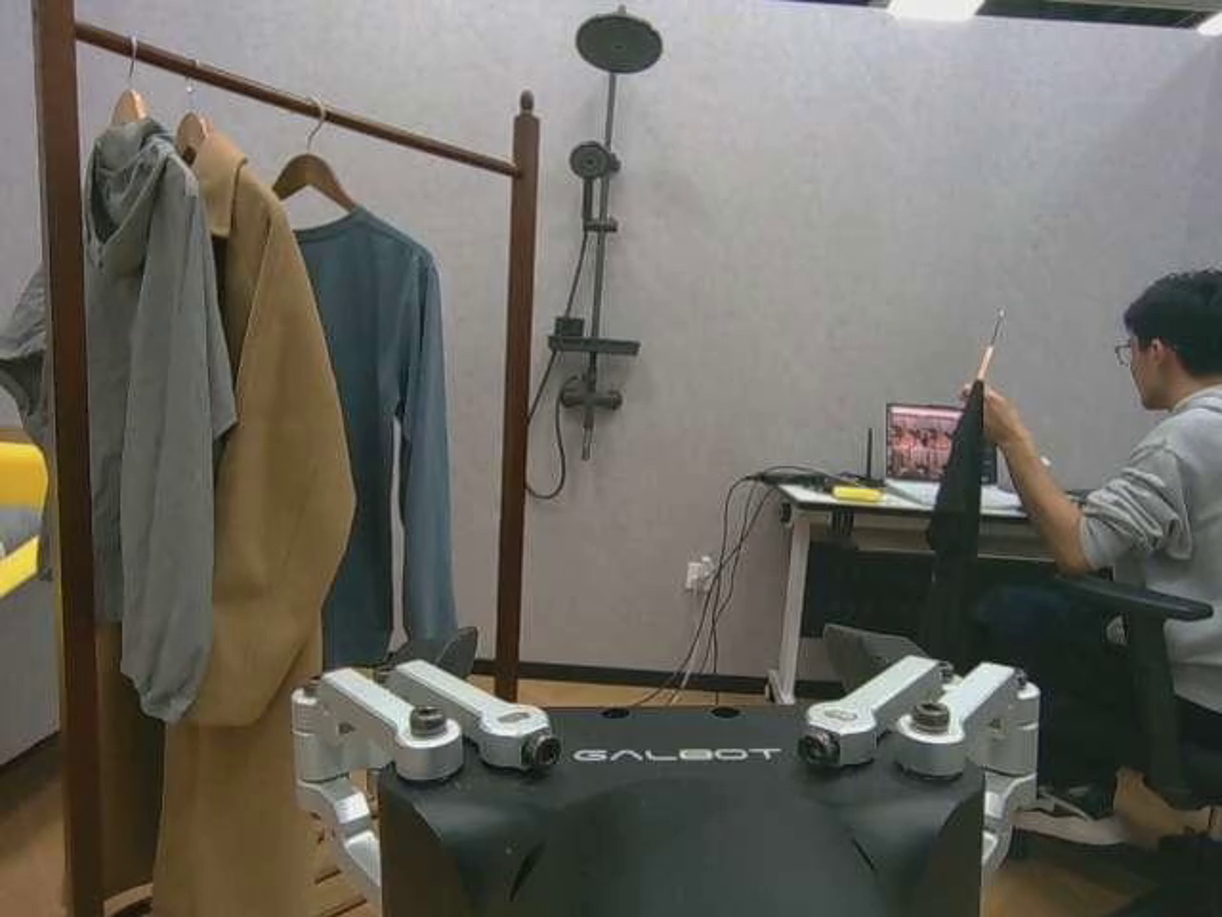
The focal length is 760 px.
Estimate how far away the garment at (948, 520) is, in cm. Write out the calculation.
Real size ≈ 8.0 cm
Endpoints: (931, 519), (978, 523)
Size in the image = sqrt((978 - 931)^2 + (523 - 519)^2) = 47 px
Depth = focal length * real size / size in the image = 760 * 8.0 / 47 = 129.4 cm
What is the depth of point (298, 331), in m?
0.92
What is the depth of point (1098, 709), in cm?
145.3
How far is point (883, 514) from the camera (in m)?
1.88
